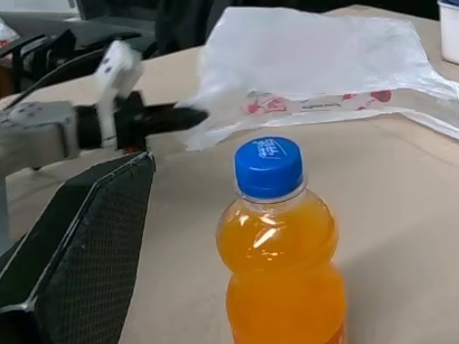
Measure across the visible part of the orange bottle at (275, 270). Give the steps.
Real size ≈ 4.8 cm
Opposite edges: (230, 277), (332, 263)
Size in the image = √((332 - 230)² + (277 - 263)²) = 103 px
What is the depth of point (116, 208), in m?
0.078
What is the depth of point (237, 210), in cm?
19.2
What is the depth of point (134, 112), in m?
0.402
